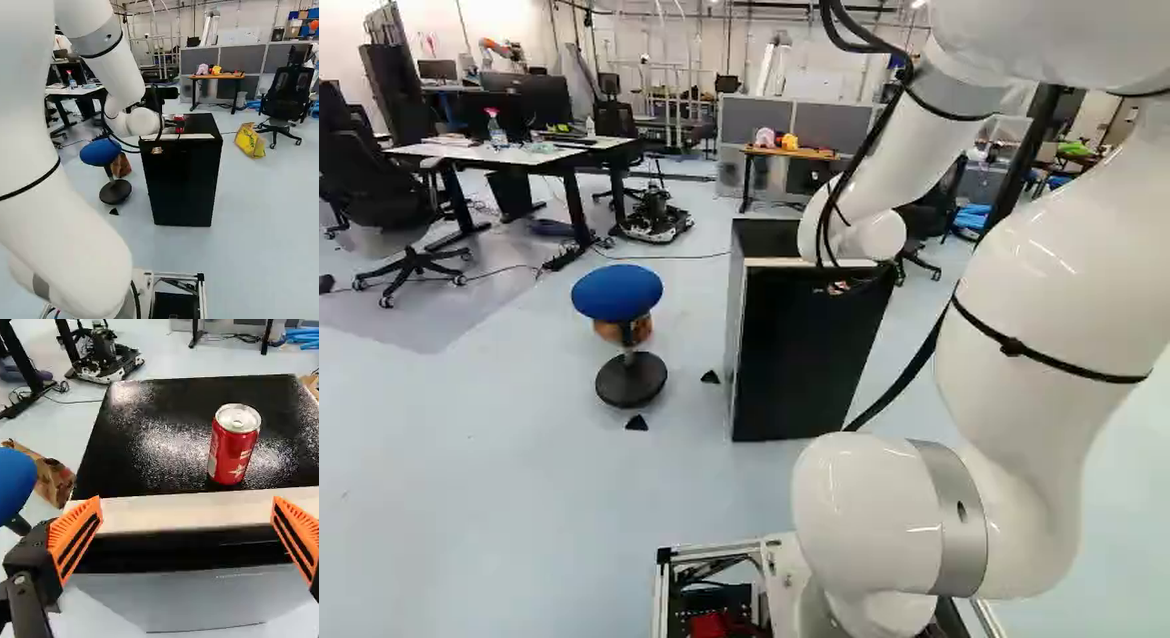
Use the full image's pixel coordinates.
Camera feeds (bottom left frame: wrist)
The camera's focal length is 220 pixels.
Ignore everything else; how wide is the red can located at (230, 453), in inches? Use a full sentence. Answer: A grasp on the red can located at (230, 453) requires a jaw opening of about 2.1 in.
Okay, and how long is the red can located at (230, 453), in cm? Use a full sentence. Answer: From one end to the other, the red can located at (230, 453) is roughly 11.2 cm.
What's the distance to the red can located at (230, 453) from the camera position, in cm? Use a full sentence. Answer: The red can located at (230, 453) lies at roughly 26.6 cm from the camera.
